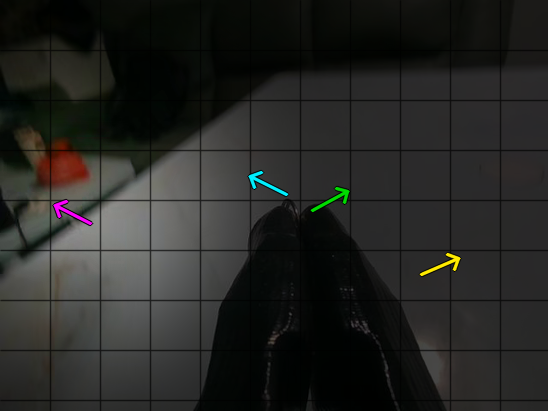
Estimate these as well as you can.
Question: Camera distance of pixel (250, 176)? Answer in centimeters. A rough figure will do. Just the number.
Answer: 36

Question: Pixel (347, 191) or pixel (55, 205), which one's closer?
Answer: pixel (347, 191)

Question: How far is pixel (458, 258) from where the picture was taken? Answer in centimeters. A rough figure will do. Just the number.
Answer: 22

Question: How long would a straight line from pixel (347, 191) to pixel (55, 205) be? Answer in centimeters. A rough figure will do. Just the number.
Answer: 91

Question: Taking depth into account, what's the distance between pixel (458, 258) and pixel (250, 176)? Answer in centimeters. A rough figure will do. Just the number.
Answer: 21

